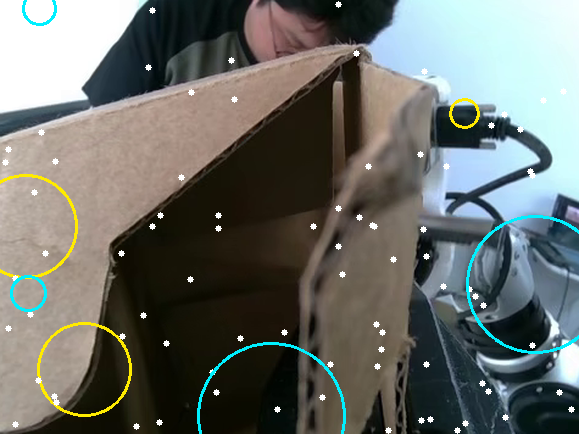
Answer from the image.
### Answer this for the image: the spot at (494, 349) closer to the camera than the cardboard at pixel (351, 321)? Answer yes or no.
No

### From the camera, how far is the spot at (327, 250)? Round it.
Approx. 6 cm

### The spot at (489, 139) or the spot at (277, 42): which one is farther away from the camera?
The spot at (277, 42)

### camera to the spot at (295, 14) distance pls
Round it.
Approx. 81 cm

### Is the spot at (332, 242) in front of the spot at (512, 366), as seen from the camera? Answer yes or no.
Yes

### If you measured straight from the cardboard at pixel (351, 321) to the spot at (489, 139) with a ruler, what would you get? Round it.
Approx. 17 cm

